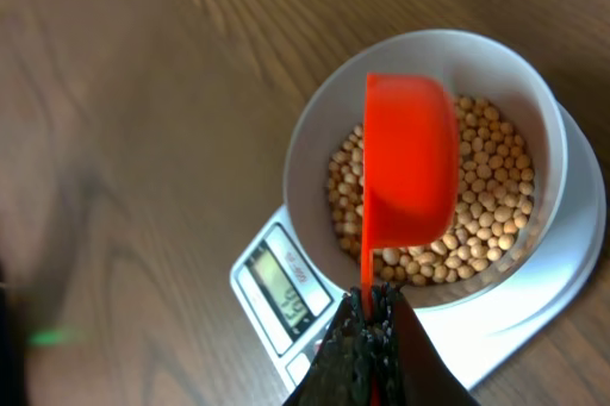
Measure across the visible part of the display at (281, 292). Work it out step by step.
Actual size ≈ 5.2 cm
Opposite edges: (259, 255), (299, 320)
Size in the image = √((299 − 259)² + (320 − 255)²) = 76 px
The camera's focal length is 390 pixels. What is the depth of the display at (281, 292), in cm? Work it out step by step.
Distance from the camera = focal length × actual size ÷ size in the image = 390 × 5.2 ÷ 76 = 26.7 cm
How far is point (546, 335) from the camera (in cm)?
19.5
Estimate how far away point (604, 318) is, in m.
0.186
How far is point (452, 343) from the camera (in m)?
0.191
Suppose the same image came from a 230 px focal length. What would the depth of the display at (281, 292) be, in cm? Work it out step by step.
Distance from the camera = focal length × actual size ÷ size in the image = 230 × 5.2 ÷ 76 = 15.7 cm
